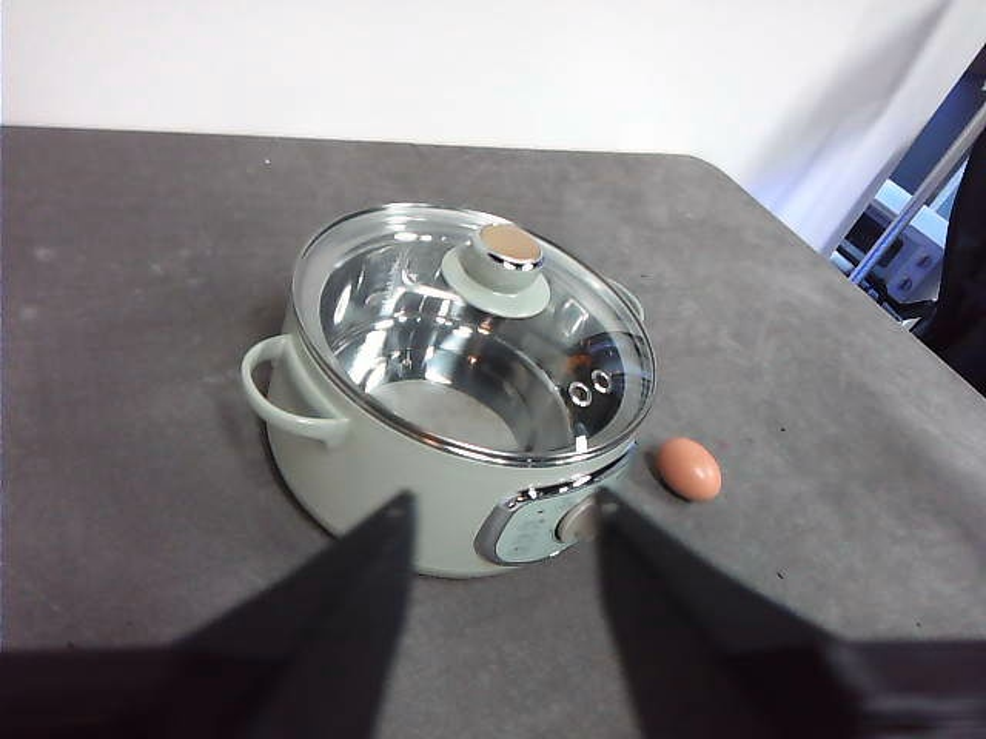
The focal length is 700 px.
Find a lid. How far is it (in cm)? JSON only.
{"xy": [469, 330], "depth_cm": 54.1}
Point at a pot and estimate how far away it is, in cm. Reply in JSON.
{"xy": [415, 478], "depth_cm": 37.0}
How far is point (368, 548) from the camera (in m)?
0.10
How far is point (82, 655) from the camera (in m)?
0.06
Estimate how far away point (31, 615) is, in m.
0.36
